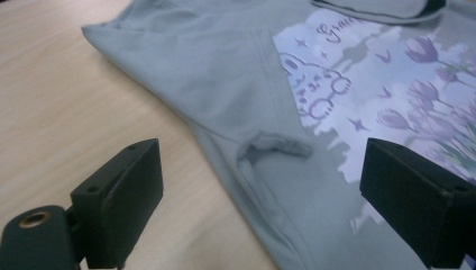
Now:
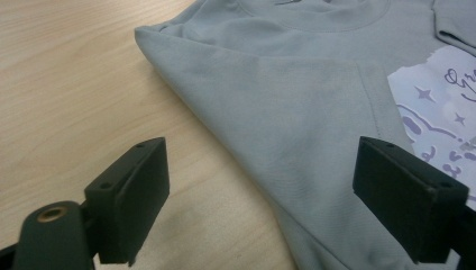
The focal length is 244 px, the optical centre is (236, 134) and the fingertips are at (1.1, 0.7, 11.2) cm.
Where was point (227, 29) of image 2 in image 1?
[153, 20]
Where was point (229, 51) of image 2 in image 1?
[155, 33]
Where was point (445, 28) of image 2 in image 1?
out of view
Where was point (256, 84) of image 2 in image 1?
[175, 53]
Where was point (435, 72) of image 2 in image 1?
[310, 27]
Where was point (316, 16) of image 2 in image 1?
[222, 2]
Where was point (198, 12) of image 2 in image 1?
[132, 12]
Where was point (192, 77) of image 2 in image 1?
[126, 52]
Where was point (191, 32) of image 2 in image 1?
[126, 26]
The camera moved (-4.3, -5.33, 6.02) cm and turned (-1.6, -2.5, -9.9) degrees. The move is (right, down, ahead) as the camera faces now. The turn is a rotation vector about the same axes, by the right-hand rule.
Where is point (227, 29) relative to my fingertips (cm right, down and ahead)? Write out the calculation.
Match in image 1: (153, 20)
Lens distortion: small
With the camera's turn undone = (153, 20) rotated by (1.6, 2.5, 9.9) degrees = (185, 1)
Parallax in x = 185 - 227 = -42 px
Pixels from centre = 185 - 236 = -51 px
Depth = (focal length * move right - pixels from centre * move ahead) / parallax = (244 * (-4.3) - (-51) * 6.02) / (-42) = (-1049.2 - (-307.02)) / (-42) = -742.18 / (-42) = 17.7 cm
Right of the camera = (x - centre x) * depth / focal length = (227 - 236) * 17.7 / 244 = -0.7 cm
Down from the camera = (y - centre y) * depth / focal length = (29 - 134) * 17.7 / 244 = -7.6 cm
Offset = (right, down, depth) - fingertips = (-0.7, -7.6, 17.7) - (1.1, 0.7, 11.2) = (-1.8, -8.3, 6.5) cm
Between the fingers? no
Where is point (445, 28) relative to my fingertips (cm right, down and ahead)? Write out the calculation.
Match in image 1: out of view, so can't triangulate
Depth ~ 19.5 cm
Right of the camera = (x - centre x) * depth / focal length = (445 - 236) * 19.5 / 244 = 16.7 cm
Down from the camera = (y - centre y) * depth / focal length = (28 - 134) * 19.5 / 244 = -8.5 cm
Offset = (right, down, depth) - fingertips = (16.7, -8.5, 19.5) - (1.1, 0.7, 11.2) = (15.6, -9.2, 8.3) cm
Between the fingers? no
